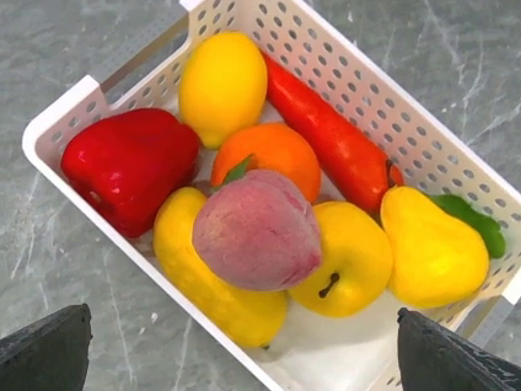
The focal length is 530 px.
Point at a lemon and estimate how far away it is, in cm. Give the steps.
Location: (224, 74)
Edge pixels: (179, 114), (264, 59)
Apparent size = √((264 - 179)² + (114 - 59)²) = 101 px
Actual size ≈ 7.3 cm
Depth = focal length · actual size / apparent size = 530 · 7.3 / 101 = 38.3 cm
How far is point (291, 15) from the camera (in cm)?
37.7
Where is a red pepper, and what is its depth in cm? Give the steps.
Location: (129, 156)
Edge pixels: (95, 123), (168, 193)
Apparent size = √((168 - 95)² + (193 - 123)²) = 101 px
Actual size ≈ 6.5 cm
Depth = focal length · actual size / apparent size = 530 · 6.5 / 101 = 34.1 cm
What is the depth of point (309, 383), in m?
0.39
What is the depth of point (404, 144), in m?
0.40
